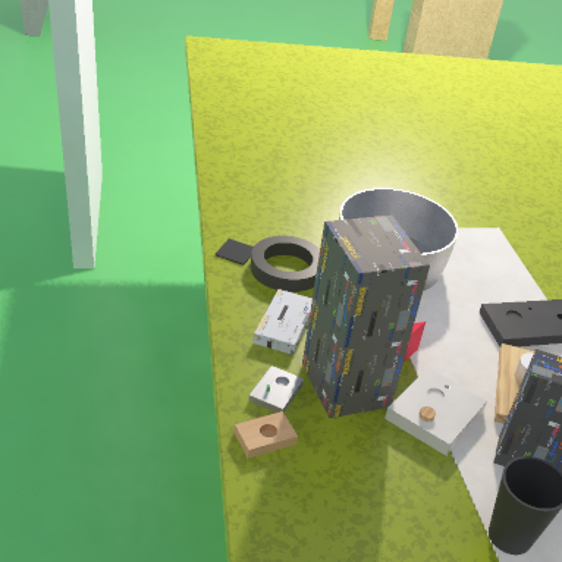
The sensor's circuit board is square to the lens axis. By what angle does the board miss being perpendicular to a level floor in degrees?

37 deg

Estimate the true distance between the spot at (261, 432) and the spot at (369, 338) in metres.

0.176 m

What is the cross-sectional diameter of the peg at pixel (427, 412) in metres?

0.020 m

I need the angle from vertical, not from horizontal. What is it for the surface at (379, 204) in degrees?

4 deg

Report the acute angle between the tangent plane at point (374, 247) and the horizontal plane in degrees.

0 deg

